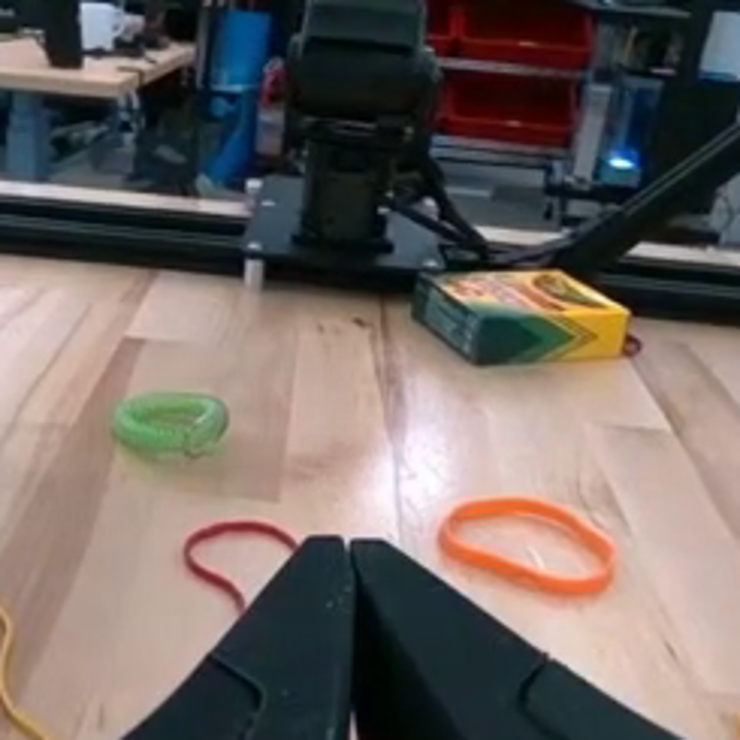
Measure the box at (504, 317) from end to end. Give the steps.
Actual size ≈ 11.3 cm
Opposite edges: (418, 321), (626, 312)
Apparent size = √((626 − 418)² + (321 − 312)²) = 208 px
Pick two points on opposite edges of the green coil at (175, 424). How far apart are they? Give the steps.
Actual size ≈ 4.9 cm
Opposite edges: (113, 424), (228, 424)
Apparent size = 228 − 113 = 115 px
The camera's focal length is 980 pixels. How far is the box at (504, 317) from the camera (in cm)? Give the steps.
Depth = focal length × actual size / apparent size = 980 × 11.3 / 208 = 53.2 cm
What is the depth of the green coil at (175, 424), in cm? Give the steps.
Depth = focal length × actual size / apparent size = 980 × 4.9 / 115 = 41.8 cm
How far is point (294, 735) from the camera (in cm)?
6.4
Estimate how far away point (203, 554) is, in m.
0.347
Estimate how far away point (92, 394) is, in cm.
45.7
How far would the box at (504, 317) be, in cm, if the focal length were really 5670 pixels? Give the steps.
Depth = focal length × actual size / apparent size = 5670 × 11.3 / 208 = 308.0 cm
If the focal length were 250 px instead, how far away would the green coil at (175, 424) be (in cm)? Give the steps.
Depth = focal length × actual size / apparent size = 250 × 4.9 / 115 = 10.7 cm
